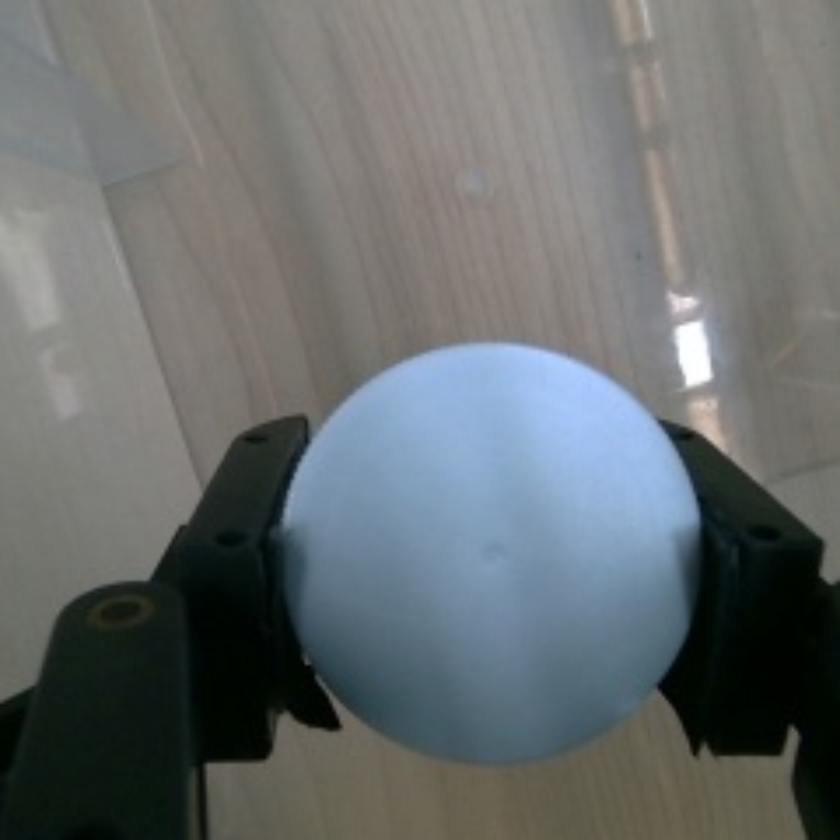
- Teleop here, how wide is the plain white ball so I can set the jaws?
(A) 72mm
(B) 42mm
- B
